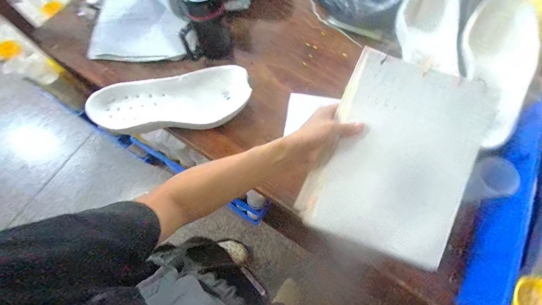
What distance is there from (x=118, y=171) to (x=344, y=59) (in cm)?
133.8

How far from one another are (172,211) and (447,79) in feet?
1.501

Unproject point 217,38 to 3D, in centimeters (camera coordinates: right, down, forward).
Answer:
(-11.3, -24.2, 57.0)

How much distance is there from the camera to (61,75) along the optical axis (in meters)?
0.744

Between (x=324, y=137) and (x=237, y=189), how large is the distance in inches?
6.08

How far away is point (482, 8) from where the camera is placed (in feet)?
1.680

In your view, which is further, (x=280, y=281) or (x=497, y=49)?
(x=280, y=281)

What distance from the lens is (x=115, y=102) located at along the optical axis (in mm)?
519

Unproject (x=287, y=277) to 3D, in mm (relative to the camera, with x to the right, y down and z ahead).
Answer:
(79, 593, 1274)

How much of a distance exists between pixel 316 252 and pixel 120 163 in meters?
1.099

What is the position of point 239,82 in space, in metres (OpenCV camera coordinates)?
(-0.063, -0.137, 0.528)

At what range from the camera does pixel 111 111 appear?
51.0 cm

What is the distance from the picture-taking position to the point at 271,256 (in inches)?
52.28

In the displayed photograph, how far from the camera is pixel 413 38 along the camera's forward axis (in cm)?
54.6

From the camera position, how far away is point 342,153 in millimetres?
437

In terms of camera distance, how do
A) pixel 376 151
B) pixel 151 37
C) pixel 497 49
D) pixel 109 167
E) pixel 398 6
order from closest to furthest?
1. pixel 376 151
2. pixel 497 49
3. pixel 398 6
4. pixel 151 37
5. pixel 109 167

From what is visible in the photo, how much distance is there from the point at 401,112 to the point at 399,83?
0.150ft

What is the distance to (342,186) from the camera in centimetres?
44.5

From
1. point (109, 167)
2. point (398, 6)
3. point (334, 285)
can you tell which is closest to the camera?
point (398, 6)

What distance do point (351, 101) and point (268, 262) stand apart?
106.4cm

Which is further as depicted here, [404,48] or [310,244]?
[310,244]

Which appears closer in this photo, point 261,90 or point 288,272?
point 261,90

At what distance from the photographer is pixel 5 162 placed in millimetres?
1418
